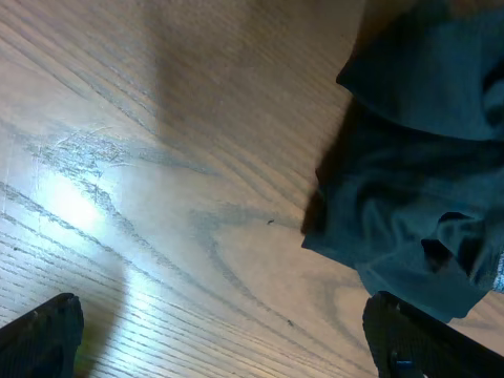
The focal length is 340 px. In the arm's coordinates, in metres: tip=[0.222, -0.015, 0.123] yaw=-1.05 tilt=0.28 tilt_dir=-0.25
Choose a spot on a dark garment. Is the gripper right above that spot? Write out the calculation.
Dark garment: pixel (443, 182)
Spot straight below the gripper: (182, 188)
Gap right in the picture ≈ 0.132 m
Gap up in the picture ≈ 0.017 m
Picture right, in the arm's axes = (cos(yaw), sin(yaw)) = (cos(-1.05), sin(-1.05)) = (0.498, -0.867)
Picture up, in the arm's axes = (-sin(yaw), cos(yaw)) = (0.867, 0.498)
Move = gap right × picture right + gap up × picture up = 0.132 × (0.498, -0.867) + 0.017 × (0.867, 0.498) = (0.080, -0.106) m
Goal = tip + move = (0.222, -0.015) + (0.080, -0.106) = (0.302, -0.121) m
Distance to move = √(0.080² + (-0.106)²) = 0.133 m
Lined up (within 0.02 m)? 0.133 ≥ 0.02, so no
